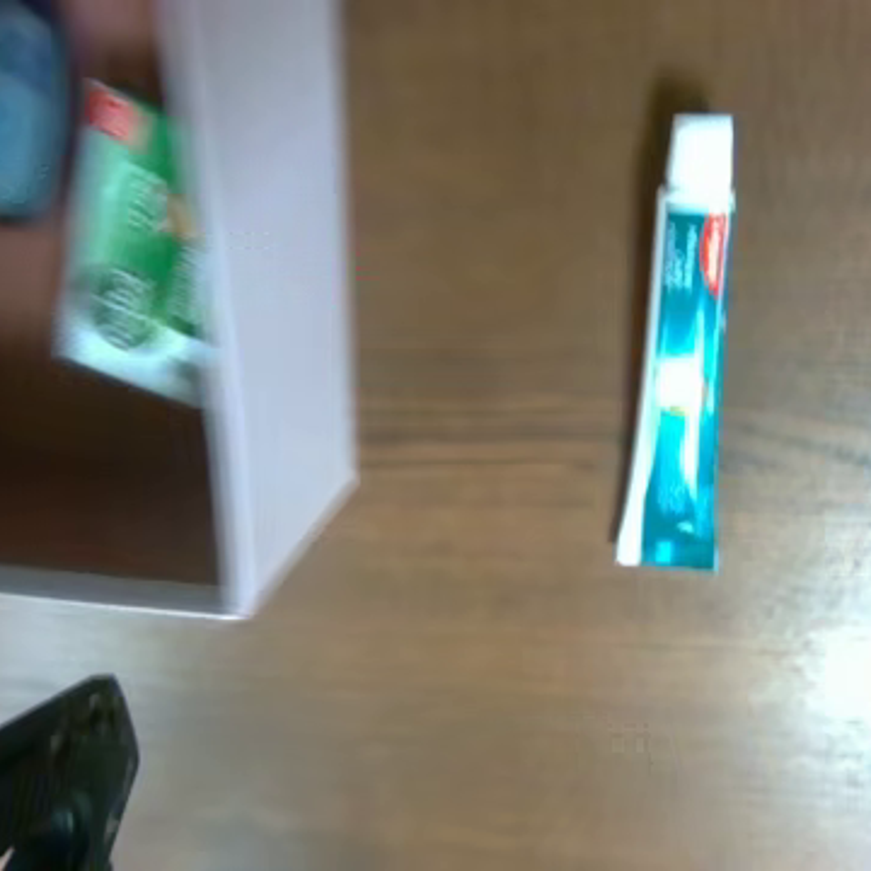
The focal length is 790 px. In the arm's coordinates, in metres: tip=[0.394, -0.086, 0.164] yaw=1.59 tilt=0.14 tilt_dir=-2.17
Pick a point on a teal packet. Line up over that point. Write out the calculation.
Teal packet: pixel (668, 504)
Spot straight below the gripper: (572, 358)
Gap right in the picture ≈ 0.034 m
Gap up in the picture ≈ -0.046 m
Picture right, in the arm's axes = (cos(yaw), sin(yaw)) = (cos(1.59), sin(1.59)) = (-0.019, 1.000)
Picture up, in the arm's axes = (-sin(yaw), cos(yaw)) = (-1.000, -0.019)
Move = gap right · picture right + gap up · picture up = 0.034 · (-0.019, 1.000) + (-0.046) · (-1.000, -0.019) = (0.045, 0.035) m
Goal = tip + move = (0.394, -0.086) + (0.045, 0.035) = (0.439, -0.051) m
Distance to move = √(0.045² + 0.035²) = 0.057 m
Lined up to begin with (within 0.02 m)? 0.057 ≥ 0.02, so no
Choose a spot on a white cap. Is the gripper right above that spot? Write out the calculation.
White cap: pixel (700, 165)
Spot straight below the gripper: (572, 358)
Gap right in the picture ≈ 0.034 m
Gap up in the picture ≈ 0.061 m
Picture right, in the arm's axes = (cos(yaw), sin(yaw)) = (cos(1.59), sin(1.59)) = (-0.019, 1.000)
Picture up, in the arm's axes = (-sin(yaw), cos(yaw)) = (-1.000, -0.019)
Move = gap right · picture right + gap up · picture up = 0.034 · (-0.019, 1.000) + 0.061 · (-1.000, -0.019) = (-0.062, 0.033) m
Goal = tip + move = (0.394, -0.086) + (-0.062, 0.033) = (0.332, -0.053) m
Distance to move = √((-0.062)² + 0.033²) = 0.070 m
Lined up (within 0.02 m)? 0.070 ≥ 0.02, so no
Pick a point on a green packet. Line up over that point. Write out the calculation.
Green packet: pixel (131, 313)
Spot straight below the gripper: (572, 358)
Gap right in the picture ≈ -0.132 m
Gap up in the picture ≈ 0.018 m
Picture right, in the arm's axes = (cos(yaw), sin(yaw)) = (cos(1.59), sin(1.59)) = (-0.019, 1.000)
Picture up, in the arm's axes = (-sin(yaw), cos(yaw)) = (-1.000, -0.019)
Move = gap right · picture right + gap up · picture up = -0.132 · (-0.019, 1.000) + 0.018 · (-1.000, -0.019) = (-0.015, -0.132) m
Goal = tip + move = (0.394, -0.086) + (-0.015, -0.132) = (0.379, -0.218) m
Distance to move = √((-0.015)² + (-0.132)²) = 0.133 m
Lined up to begin with (within 0.02 m)? 0.133 ≥ 0.02, so no
